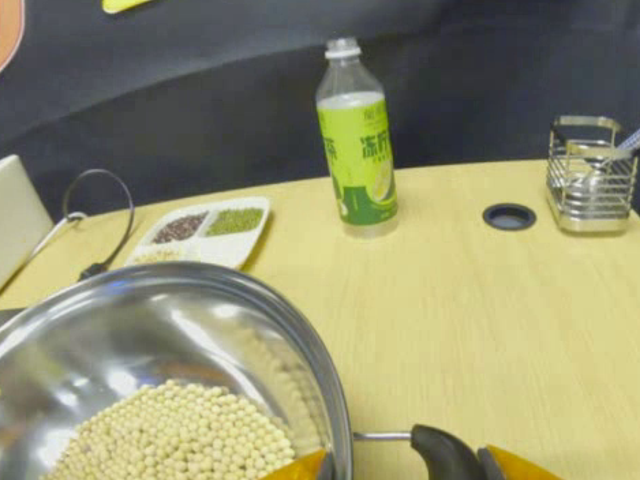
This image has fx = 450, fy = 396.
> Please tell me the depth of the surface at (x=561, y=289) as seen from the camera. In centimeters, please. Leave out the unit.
30.1
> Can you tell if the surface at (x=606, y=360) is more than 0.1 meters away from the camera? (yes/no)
yes
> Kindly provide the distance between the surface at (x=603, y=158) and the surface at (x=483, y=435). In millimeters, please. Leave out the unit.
279
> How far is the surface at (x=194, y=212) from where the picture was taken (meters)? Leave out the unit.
0.544
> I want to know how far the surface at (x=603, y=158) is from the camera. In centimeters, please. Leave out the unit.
31.3
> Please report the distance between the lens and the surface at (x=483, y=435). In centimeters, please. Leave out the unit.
21.0
